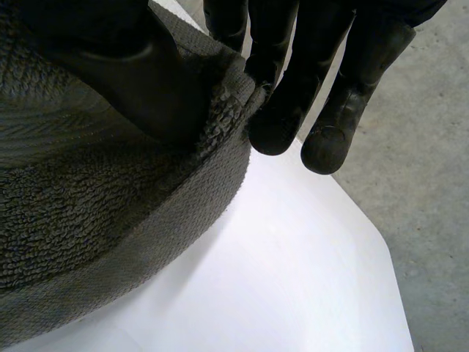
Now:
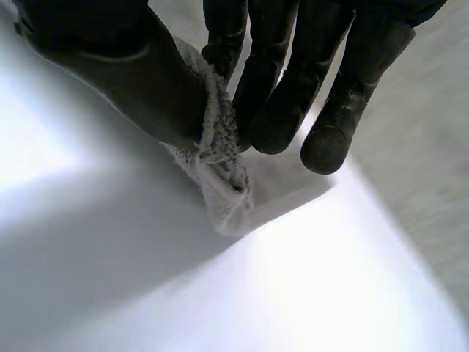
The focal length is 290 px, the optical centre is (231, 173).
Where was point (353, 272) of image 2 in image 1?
[290, 209]
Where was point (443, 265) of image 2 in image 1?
[362, 193]
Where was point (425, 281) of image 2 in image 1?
[350, 209]
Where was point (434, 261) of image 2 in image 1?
[355, 192]
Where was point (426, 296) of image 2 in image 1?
[352, 221]
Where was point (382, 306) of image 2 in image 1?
[318, 234]
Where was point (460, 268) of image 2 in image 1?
[375, 193]
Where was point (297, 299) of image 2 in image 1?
[244, 239]
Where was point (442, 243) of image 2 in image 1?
[360, 175]
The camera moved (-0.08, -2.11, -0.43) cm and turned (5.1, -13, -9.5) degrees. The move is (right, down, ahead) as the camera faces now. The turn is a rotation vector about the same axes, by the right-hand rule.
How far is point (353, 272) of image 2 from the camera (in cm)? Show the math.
Same point in image 1: (290, 209)
Lens distortion: small
Corrected for the turn = (290, 209) rotated by (-5.1, 13, 9.5) degrees = (355, 255)
Parallax in y = 255 - 272 = -17 px
Pixels from centre = 255 - 173 = 82 px
Depth = (focal length * move down - pixels from centre * move ahead) / parallax = (290 * (-2.11) - 82 * (-0.43)) / (-17) = (-611.9 - (-35.26)) / (-17) = -576.64 / (-17) = 33.9 cm
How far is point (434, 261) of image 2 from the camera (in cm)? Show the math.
Same point in image 1: (355, 192)
Lens distortion: small
Corrected for the turn = (355, 192) rotated by (-5.1, 13, 9.5) degrees = (437, 252)
Parallax in y = 252 - 261 = -9 px, too small to triangulate
Estimated depth ≈ 55.3 cm
